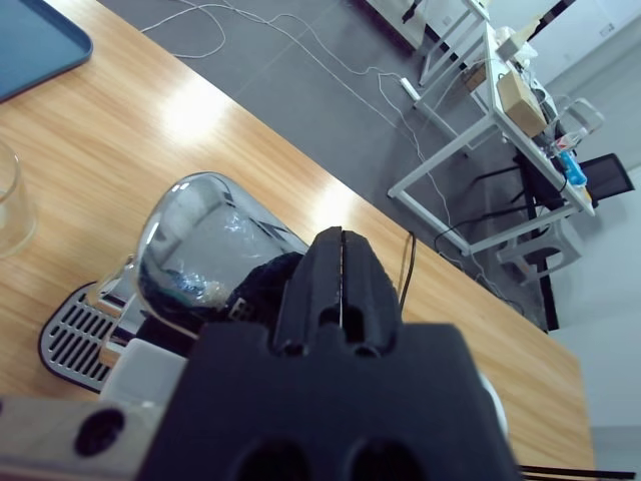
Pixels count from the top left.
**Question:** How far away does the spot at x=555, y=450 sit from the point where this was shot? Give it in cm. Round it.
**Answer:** 55

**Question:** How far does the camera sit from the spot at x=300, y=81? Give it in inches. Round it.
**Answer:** 73

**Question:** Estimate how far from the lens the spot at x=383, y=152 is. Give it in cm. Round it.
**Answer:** 206

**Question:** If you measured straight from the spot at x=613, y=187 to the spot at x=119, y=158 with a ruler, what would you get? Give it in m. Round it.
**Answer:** 3.29

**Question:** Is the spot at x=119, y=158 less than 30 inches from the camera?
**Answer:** Yes.

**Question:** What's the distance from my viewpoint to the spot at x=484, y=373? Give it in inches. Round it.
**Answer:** 21

